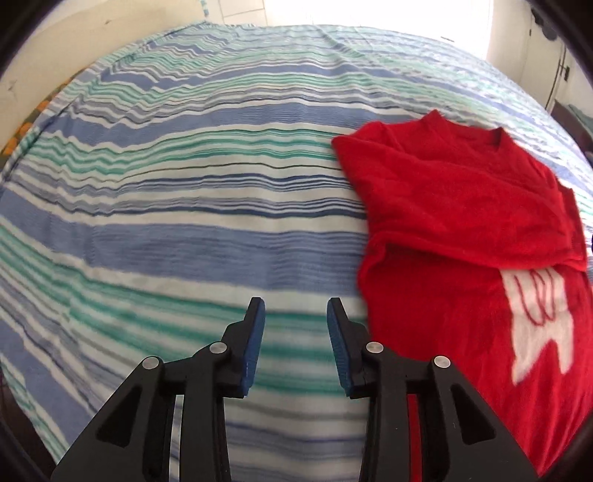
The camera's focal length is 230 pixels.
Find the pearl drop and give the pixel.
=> Not found.
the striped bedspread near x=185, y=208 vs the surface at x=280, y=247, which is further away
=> The striped bedspread near x=185, y=208.
